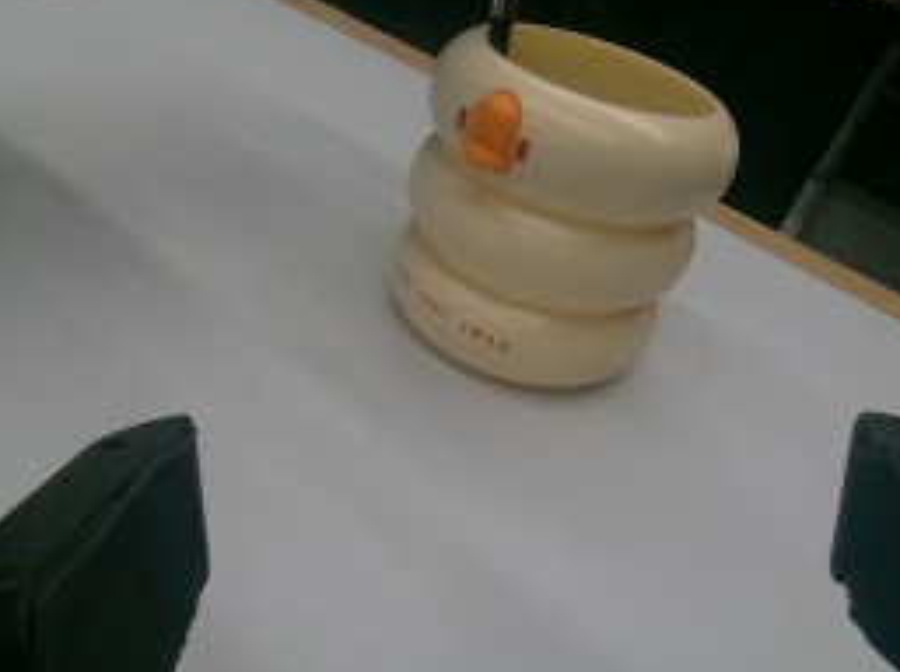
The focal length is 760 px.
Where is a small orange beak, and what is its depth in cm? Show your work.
Location: (492, 131)
Endpoints: (492, 92), (492, 169)
Apparent span = 169 - 92 = 77 px
Actual span: about 2.1 cm
Depth = focal length * actual span / apparent span = 760 * 2.1 / 77 = 20.7 cm
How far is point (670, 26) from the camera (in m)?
1.620
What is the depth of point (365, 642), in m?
0.180
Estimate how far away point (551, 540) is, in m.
0.220
